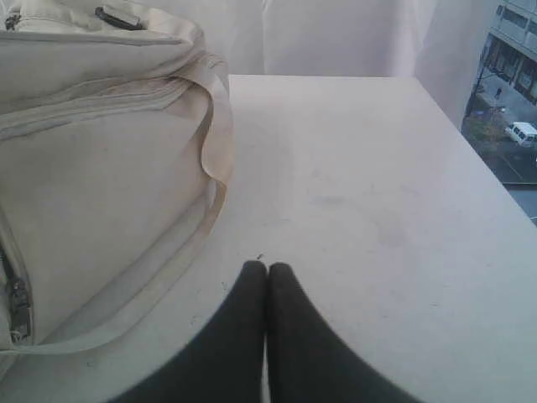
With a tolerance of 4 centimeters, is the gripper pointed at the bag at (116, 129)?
No

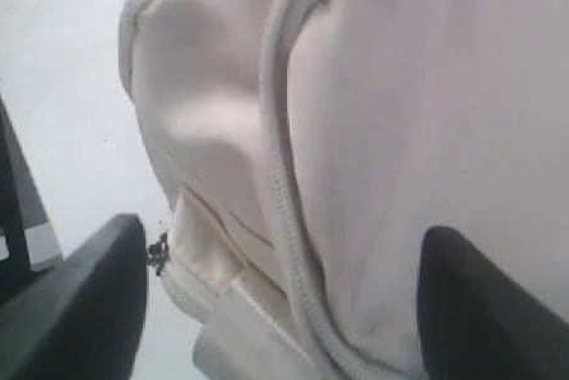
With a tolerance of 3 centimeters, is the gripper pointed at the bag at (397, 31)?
No

